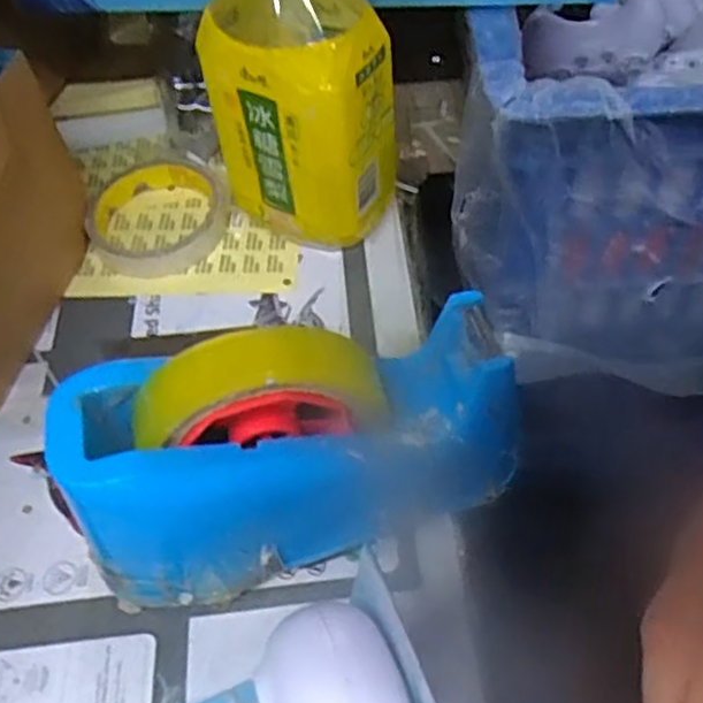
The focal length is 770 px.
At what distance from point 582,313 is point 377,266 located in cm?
17.9

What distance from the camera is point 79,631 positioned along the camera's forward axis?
0.362 meters

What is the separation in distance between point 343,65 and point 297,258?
139 millimetres

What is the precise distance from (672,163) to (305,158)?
0.714ft

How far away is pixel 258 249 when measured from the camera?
1.636 feet

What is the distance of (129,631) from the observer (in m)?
0.360

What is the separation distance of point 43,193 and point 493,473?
299mm

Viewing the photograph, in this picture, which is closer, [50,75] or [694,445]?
[50,75]

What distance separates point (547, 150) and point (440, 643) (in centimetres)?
26.8

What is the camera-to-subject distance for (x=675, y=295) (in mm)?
553

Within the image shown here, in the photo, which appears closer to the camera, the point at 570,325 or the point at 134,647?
the point at 134,647

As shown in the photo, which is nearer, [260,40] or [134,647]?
[134,647]

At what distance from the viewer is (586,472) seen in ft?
2.575

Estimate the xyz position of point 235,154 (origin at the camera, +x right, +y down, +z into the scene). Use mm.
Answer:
(-68, -116, 450)

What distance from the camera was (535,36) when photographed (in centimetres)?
61.8

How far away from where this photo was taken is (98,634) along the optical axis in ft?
1.181

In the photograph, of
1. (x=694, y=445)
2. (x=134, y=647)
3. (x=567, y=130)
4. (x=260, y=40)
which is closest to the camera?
(x=134, y=647)

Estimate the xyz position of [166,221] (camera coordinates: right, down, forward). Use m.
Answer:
(-0.124, -0.088, 0.519)

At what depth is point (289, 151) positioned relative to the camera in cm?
42.0

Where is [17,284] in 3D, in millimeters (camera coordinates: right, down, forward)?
(-189, -38, 440)

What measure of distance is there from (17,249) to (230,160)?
0.130 m

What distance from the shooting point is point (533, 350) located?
21.65 inches

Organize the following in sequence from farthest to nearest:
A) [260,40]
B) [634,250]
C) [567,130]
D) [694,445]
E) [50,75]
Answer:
[694,445]
[50,75]
[634,250]
[260,40]
[567,130]
